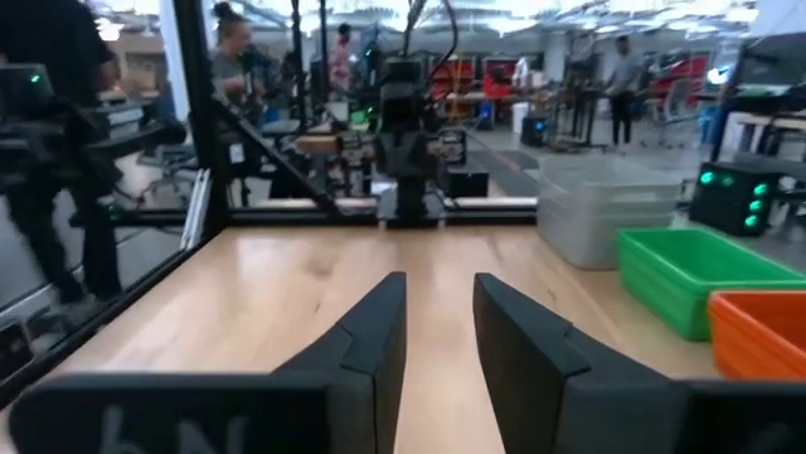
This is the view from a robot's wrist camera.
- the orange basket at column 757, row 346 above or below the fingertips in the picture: below
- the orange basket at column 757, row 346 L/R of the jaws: right
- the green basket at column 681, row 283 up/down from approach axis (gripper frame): down by 0.139 metres
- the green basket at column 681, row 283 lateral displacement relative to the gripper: right by 0.269 metres
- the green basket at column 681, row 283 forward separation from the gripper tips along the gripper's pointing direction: 0.266 metres
